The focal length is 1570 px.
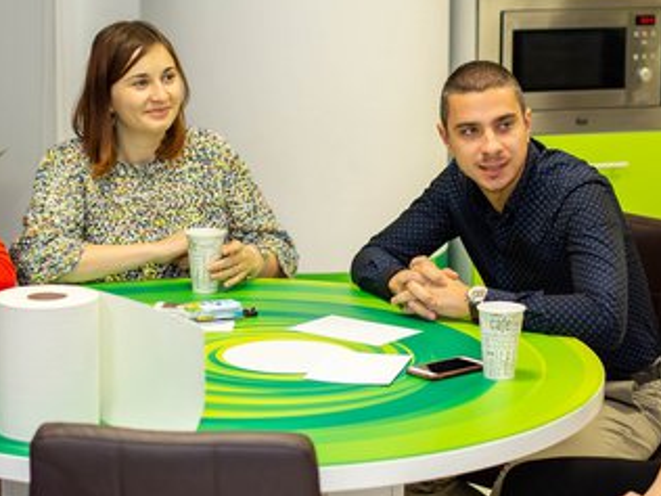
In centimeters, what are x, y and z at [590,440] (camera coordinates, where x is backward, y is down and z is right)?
(-294, 35, 48)

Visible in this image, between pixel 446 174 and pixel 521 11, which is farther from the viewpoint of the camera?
pixel 521 11

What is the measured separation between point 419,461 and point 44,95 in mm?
2956

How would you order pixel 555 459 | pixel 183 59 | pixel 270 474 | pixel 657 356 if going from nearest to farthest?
pixel 270 474
pixel 555 459
pixel 657 356
pixel 183 59

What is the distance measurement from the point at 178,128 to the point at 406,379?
1163 millimetres

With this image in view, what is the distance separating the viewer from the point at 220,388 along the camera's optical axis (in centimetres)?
251

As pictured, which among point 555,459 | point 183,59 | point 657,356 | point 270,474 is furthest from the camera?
point 183,59

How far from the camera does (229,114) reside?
4.44 m

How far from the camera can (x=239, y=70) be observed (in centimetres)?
440

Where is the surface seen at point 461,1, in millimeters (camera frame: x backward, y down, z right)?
(-4667, -731, 386)

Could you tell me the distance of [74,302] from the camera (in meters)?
2.21

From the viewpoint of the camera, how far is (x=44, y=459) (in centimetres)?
187

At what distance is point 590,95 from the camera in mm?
4757

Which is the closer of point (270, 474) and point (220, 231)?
point (270, 474)

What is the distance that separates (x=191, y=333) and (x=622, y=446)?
113 cm

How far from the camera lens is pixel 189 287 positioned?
324 centimetres

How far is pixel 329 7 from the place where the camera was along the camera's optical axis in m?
4.35

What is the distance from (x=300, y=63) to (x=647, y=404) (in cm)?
169

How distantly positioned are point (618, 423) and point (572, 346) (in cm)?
27

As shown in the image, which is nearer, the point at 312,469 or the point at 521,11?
the point at 312,469

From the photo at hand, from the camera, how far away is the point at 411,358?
2682mm

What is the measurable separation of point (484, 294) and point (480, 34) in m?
1.85

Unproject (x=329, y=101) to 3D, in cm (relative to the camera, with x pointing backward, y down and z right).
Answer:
(-440, -41, 0)
